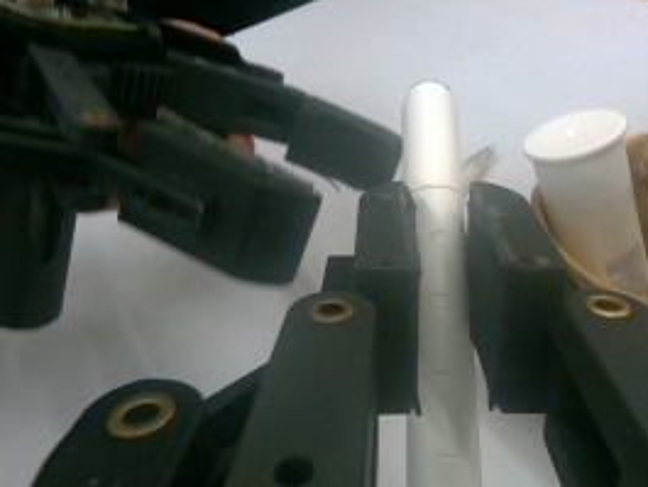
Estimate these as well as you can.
How big is the depth gap between point (257,316) and point (306,121) in centimetres? -> approx. 6.1 cm
Can you estimate how far point (257,316) is from point (15,59) in centimetres? -> approx. 13.3 cm
What's the z-distance of point (174,148) from the camera in centimetres? -> approx. 11.0 cm
Compare point (74,368) with point (15,59): which one is closer to the camera? -> point (15,59)
In this picture, how far from the camera is point (187,346) in centimetres? -> approx. 24.0 cm
